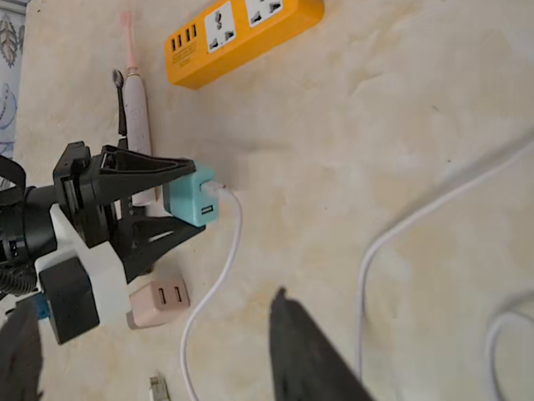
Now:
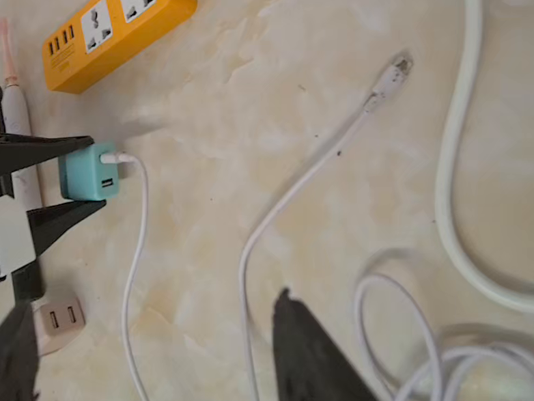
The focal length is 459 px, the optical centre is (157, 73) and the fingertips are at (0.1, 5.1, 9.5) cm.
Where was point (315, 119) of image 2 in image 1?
[450, 143]
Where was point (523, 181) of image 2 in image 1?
out of view
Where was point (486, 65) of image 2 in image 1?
out of view
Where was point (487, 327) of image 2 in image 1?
out of view
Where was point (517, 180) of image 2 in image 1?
out of view
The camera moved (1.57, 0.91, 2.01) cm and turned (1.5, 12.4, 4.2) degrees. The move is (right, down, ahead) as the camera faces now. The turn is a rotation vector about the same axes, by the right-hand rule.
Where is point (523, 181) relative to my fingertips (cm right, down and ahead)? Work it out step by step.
Match in image 1: out of view, so can't triangulate
Depth ≈ 21.0 cm
Right of the camera ≈ 16.8 cm
Down from the camera ≈ 4.7 cm
Offset = (right, down, depth) - fingertips = (16.8, 4.7, 21.0) - (0.1, 5.1, 9.5) = (16.7, -0.4, 11.5) cm
Between the fingers? no
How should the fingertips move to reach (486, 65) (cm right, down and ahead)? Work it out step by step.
Match in image 1: out of view, so can't triangulate
Depth ≈ 22.4 cm
Right of the camera = (x - centre x) × depth / focal length = (486 - 157) × 22.4 / 459 = 16.1 cm
Down from the camera = (y - centre y) × depth / focal length = (65 - 73) × 22.4 / 459 = -0.4 cm
Offset = (right, down, depth) - fingertips = (16.1, -0.4, 22.4) - (0.1, 5.1, 9.5) = (16.0, -5.5, 12.9) cm
Between the fingers? no
